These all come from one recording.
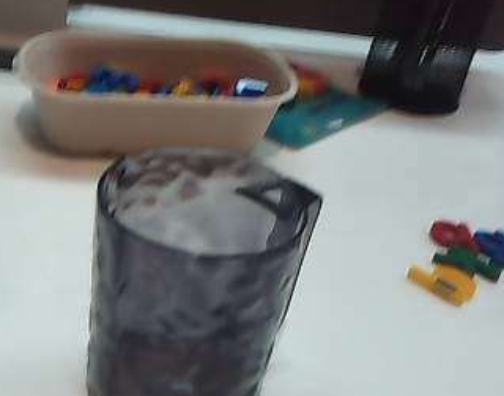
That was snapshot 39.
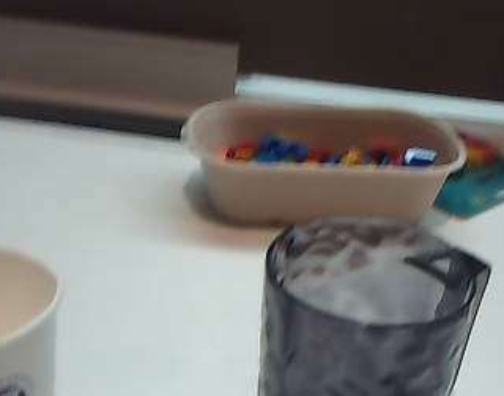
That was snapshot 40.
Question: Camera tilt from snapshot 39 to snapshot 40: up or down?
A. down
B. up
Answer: B.

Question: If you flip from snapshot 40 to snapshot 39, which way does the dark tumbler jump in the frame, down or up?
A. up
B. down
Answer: A.

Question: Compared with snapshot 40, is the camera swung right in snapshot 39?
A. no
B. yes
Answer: B.

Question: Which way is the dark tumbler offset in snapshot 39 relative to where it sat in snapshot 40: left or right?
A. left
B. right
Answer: A.

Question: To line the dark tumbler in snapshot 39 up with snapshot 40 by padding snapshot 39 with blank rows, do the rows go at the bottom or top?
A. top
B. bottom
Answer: A.

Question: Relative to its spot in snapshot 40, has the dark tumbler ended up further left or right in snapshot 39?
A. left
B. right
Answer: A.

